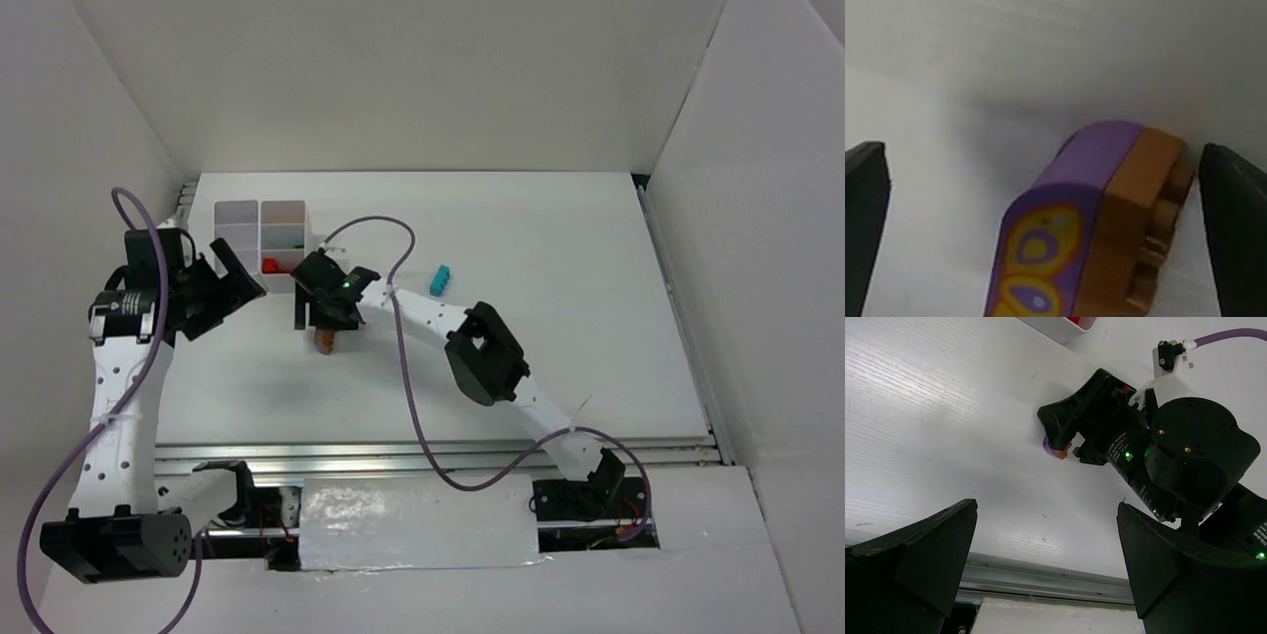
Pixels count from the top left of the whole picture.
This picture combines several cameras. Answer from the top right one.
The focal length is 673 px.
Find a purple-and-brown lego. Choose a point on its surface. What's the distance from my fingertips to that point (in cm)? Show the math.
Where the fingertips would meet: at (1042, 162), depth ~ 14.9 cm
Purple-and-brown lego: at (1079, 278), depth ~ 13.1 cm
Forward = object depth - fingertip depth = 13.1 - 14.9 = -1.8 cm
Right of the fingertips ~ 0.8 cm
Down from the fingertips ~ 2.1 cm
Straight-line distance = sqrt(forward**2 + right**2 + down**2) = sqrt((-1.8)**2 + 0.8**2 + 2.1**2) = 2.9 cm
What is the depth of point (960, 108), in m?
0.169
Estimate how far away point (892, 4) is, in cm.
16.6
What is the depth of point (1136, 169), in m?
0.135
